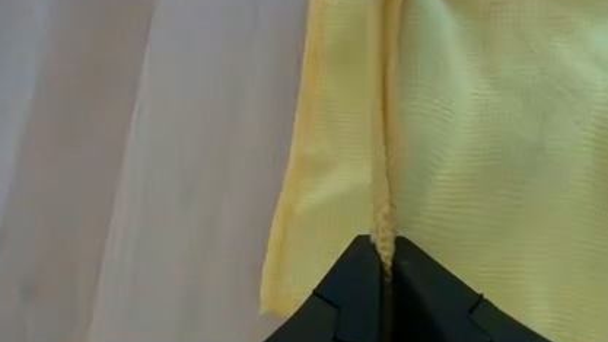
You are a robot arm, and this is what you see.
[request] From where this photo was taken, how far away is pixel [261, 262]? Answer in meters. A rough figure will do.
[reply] 0.20 m
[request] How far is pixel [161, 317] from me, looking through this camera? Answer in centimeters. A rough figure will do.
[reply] 20 cm
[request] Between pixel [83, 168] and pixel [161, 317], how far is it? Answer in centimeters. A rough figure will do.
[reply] 7 cm
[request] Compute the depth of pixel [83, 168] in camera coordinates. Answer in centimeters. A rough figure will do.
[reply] 21 cm
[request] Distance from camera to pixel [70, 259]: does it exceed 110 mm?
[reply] yes
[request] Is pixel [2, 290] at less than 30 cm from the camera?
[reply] yes
